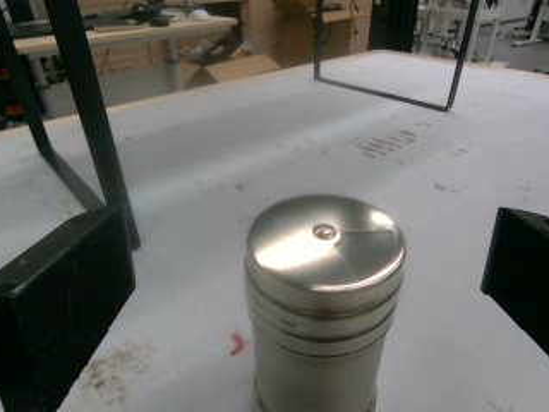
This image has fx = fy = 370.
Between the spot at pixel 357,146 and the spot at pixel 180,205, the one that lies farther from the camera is the spot at pixel 357,146.
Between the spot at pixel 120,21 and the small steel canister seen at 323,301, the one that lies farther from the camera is the spot at pixel 120,21.
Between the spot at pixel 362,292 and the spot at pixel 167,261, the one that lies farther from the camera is the spot at pixel 167,261.
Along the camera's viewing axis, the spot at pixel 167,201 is 25.6 cm out.
